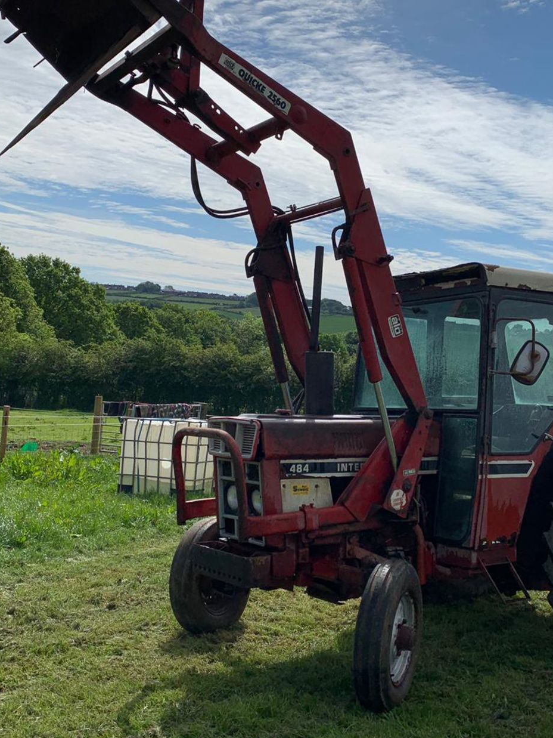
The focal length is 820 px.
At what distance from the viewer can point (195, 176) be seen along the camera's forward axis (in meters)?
5.35

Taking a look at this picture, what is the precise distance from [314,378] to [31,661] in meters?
2.54

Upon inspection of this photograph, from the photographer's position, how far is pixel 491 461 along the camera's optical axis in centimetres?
541

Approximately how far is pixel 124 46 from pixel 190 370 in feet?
120

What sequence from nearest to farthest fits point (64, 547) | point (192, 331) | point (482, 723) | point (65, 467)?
point (482, 723) < point (64, 547) < point (65, 467) < point (192, 331)

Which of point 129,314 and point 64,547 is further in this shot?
point 129,314

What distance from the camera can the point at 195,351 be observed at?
4253 cm

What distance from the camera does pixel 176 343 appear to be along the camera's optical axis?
143ft

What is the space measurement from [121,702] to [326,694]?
1.16 m

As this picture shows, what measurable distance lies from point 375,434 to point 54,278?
207ft

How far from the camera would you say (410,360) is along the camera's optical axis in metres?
5.30

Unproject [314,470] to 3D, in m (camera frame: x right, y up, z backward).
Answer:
(0.23, -0.62, -5.04)

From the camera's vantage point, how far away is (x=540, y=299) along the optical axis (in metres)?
5.82

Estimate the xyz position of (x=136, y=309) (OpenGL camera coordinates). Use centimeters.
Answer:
(-1258, 534, -7381)

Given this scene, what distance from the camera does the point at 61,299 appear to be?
211 ft

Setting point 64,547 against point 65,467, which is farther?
point 65,467

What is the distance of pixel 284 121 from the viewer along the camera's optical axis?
482 cm

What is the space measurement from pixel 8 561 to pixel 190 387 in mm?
32833

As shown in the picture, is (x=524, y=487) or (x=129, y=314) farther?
(x=129, y=314)

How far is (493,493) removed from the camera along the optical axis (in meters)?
5.42

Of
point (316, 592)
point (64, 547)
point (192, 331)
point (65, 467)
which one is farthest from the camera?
point (192, 331)

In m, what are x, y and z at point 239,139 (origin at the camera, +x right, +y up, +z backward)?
(-0.23, 1.44, -5.10)

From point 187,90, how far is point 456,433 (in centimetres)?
283
